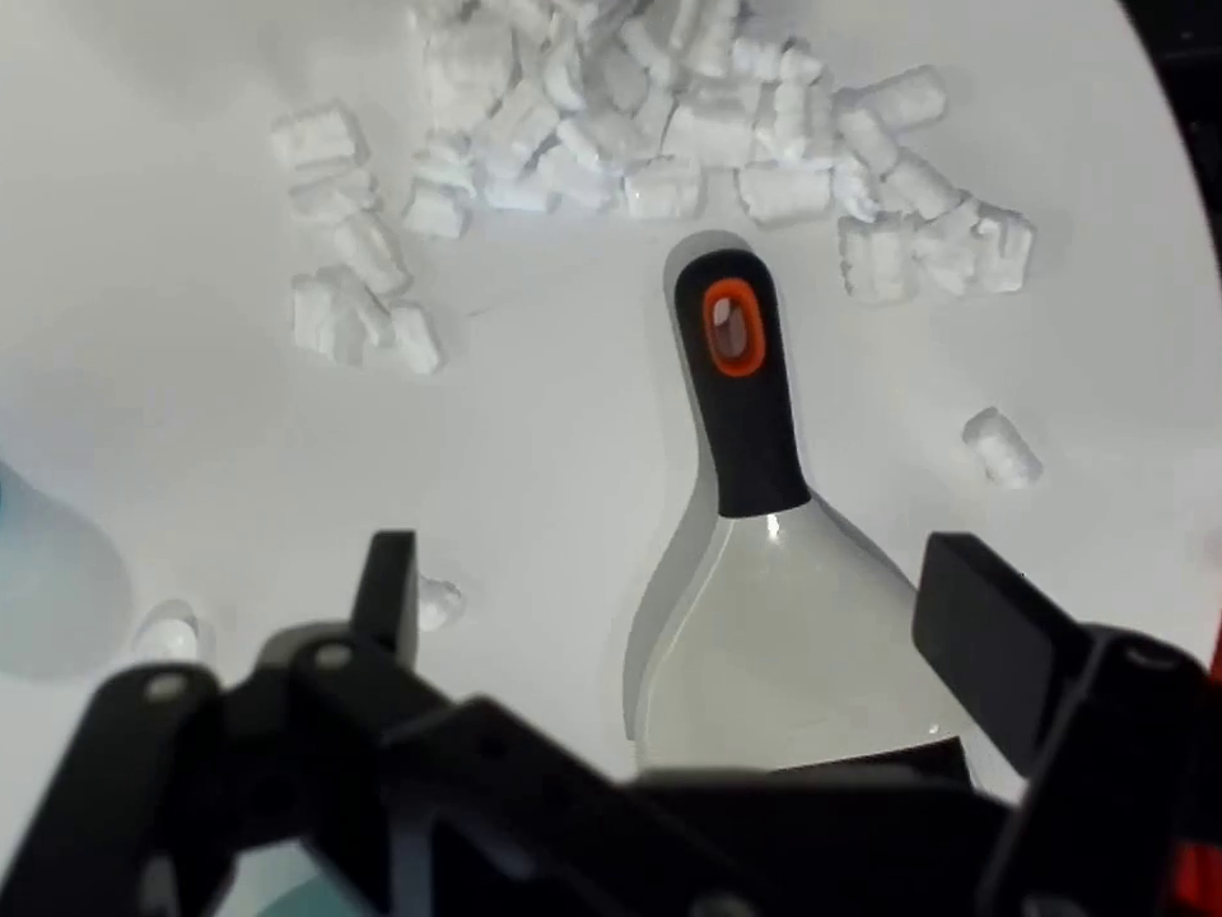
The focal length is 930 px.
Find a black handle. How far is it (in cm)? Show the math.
Position in the image: (727, 316)
Endpoints: (715, 252), (763, 515)
Apparent span = √((763 − 715)² + (515 − 252)²) = 267 px
Physical span ≈ 10.4 cm
Depth = focal length × physical span ÷ apparent span = 930 × 10.4 ÷ 267 = 36.2 cm
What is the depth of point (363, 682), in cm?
11.0
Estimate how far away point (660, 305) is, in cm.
37.5
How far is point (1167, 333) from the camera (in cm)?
35.9
